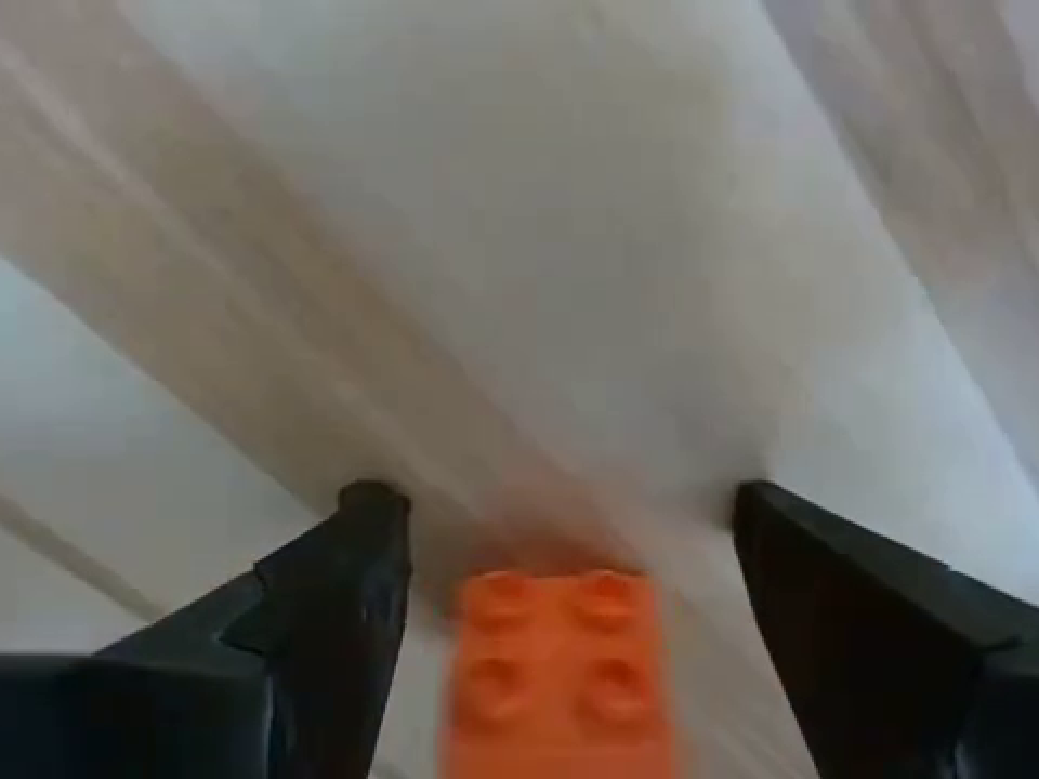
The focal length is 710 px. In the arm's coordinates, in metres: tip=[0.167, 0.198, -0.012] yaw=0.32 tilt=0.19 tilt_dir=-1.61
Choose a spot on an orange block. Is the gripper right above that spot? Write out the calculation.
Orange block: pixel (557, 693)
Where the gripper would land: (584, 517)
Error right in the picture ≈ -0.004 m
Error up in the picture ≈ -0.008 m
Picture right, in the arm's axes = (cos(yaw), sin(yaw)) = (cos(0.32), sin(0.32)) = (0.949, 0.315)
Picture up, in the arm's axes = (-sin(yaw), cos(yaw)) = (-0.315, 0.949)
Move = error right × picture right + error up × picture up = -0.004 × (0.949, 0.315) + (-0.008) × (-0.315, 0.949) = (-0.001, -0.009) m
Target = tip + move = (0.167, 0.198) + (-0.001, -0.009) = (0.166, 0.189) m
Distance to move = √((-0.001)² + (-0.009)²) = 0.009 m
Lined up (within 0.02 m)? 0.009 < 0.02, so yes
